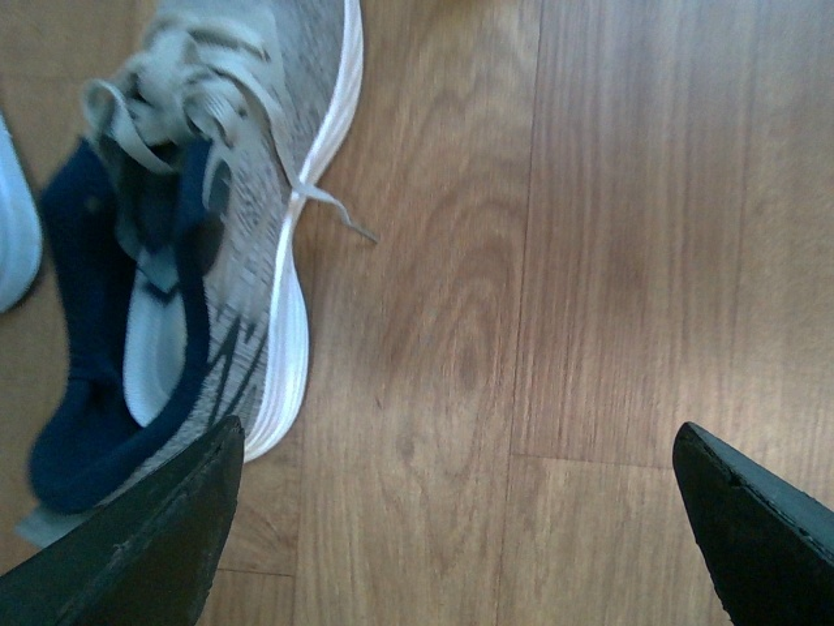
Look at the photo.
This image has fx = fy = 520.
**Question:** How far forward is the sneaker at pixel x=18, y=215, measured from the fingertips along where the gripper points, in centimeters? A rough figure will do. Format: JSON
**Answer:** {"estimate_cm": 17}

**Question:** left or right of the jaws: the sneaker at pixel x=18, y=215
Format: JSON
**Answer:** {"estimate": "left"}

